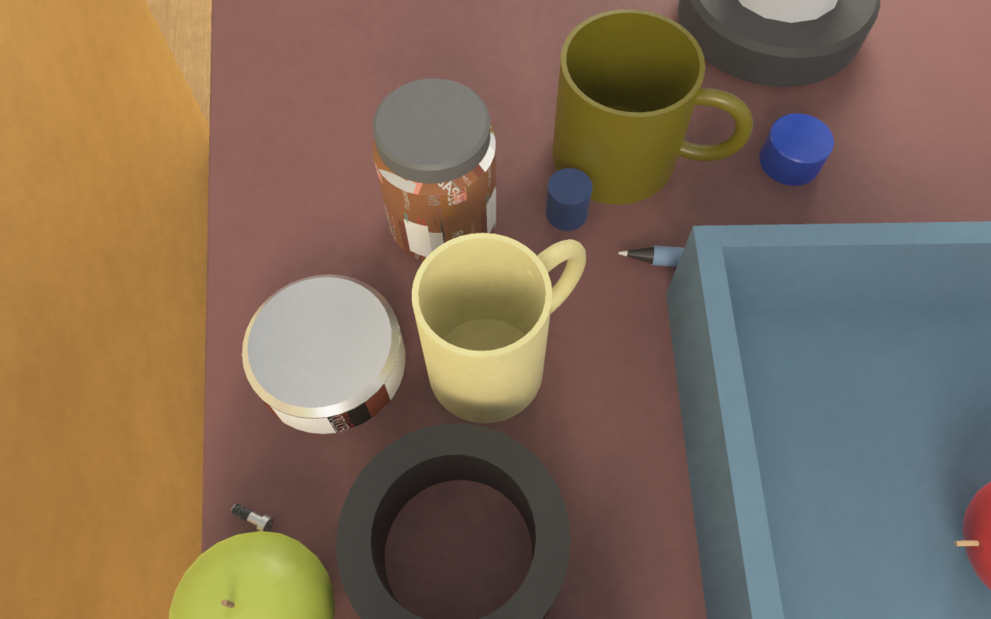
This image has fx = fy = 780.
Q: Which is closest to the camera between the cylinder at (796, 149) and the bolt at (253, 518)?
[A] the bolt
[B] the cylinder
A: [A]
Q: What's the range from the camera to the surface at (190, 531)?
[A] 42.2 inches
[B] 203.1 inches
[C] 71.3 inches
[D] 120.3 inches
A: [A]
Q: In this picture, how far from the camera is the jar at (435, 164)?
[A] 15.6 inches
[B] 34.0 inches
[C] 7.1 inches
A: [A]
Q: Assess if the surface at (910, 66) is at a larger distance from the camera than the surface at (921, 242).
[A] Yes
[B] No
A: [A]
Q: Would you say the surface at (800, 236) lies more than 7 inches from where the camera is?
[A] No
[B] Yes
A: [B]
Q: How much distance separates the camera from the surface at (397, 118)?
[A] 16.1 inches
[B] 23.7 inches
A: [A]
Q: distance from the bolt at (253, 518) to the jar at (435, 164)?
[A] 12.3 inches
[B] 18.7 inches
[C] 28.6 inches
[D] 8.0 inches
A: [D]
Q: Find the depth of the surface at (601, 85).
[A] 40.2 inches
[B] 20.2 inches
[C] 10.1 inches
A: [B]
